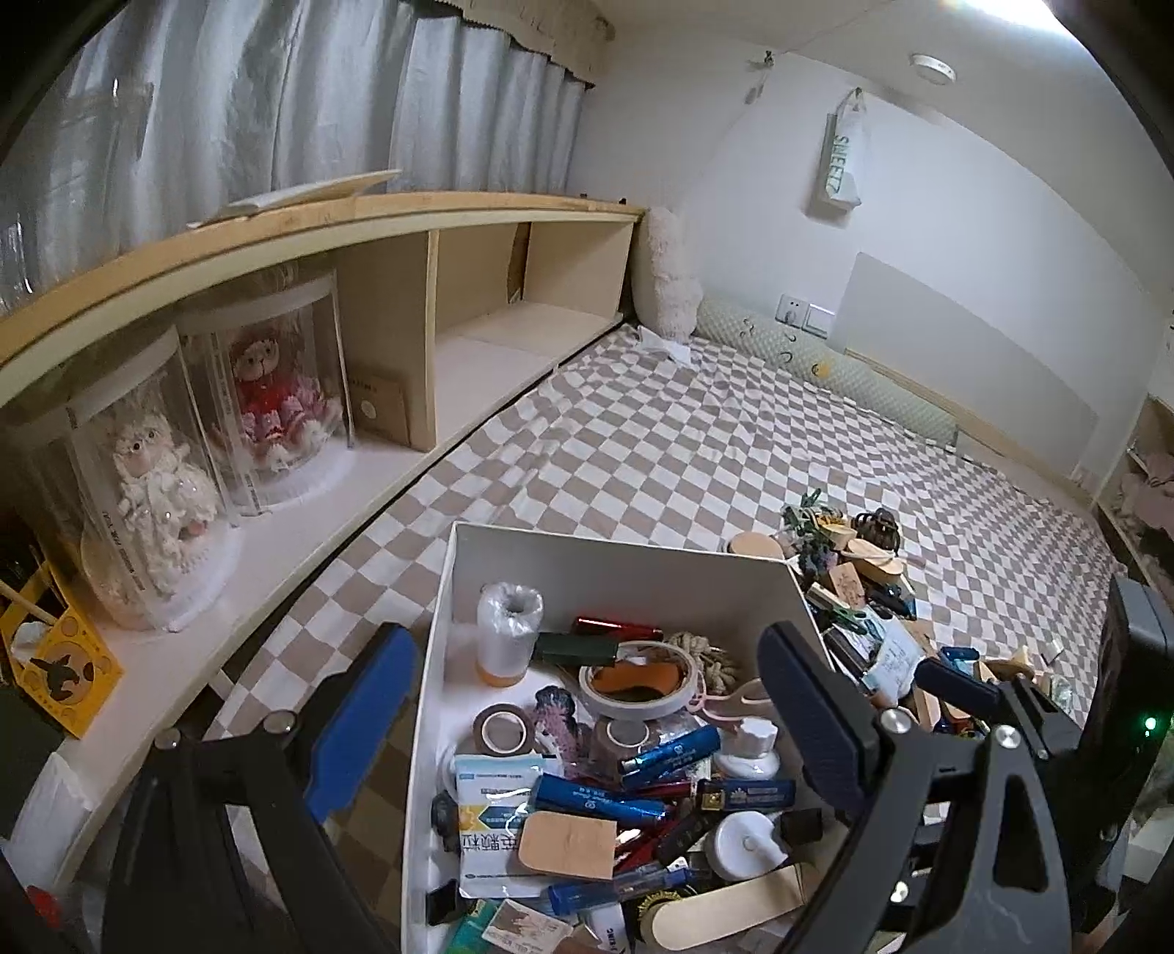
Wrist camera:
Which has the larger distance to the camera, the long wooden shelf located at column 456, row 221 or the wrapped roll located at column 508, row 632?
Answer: long wooden shelf
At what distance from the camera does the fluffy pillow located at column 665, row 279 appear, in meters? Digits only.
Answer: 0.922
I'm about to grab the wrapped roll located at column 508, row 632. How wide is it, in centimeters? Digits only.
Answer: 4.1
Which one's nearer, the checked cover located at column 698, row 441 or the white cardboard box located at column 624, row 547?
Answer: white cardboard box
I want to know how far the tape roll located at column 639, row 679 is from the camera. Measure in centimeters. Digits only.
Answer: 31.5
